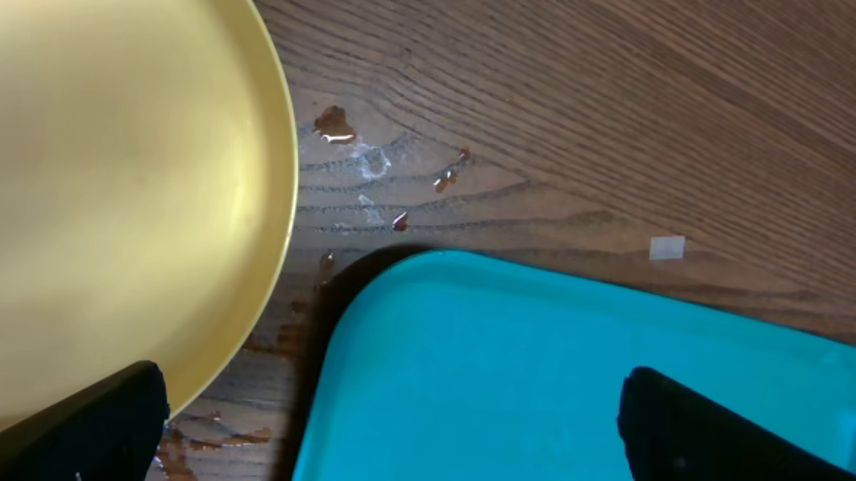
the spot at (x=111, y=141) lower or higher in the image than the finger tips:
Higher.
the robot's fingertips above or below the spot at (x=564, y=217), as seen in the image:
Below.
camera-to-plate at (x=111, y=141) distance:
6.2 in.
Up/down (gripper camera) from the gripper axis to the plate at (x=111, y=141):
Up.
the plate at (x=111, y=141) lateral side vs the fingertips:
Left.
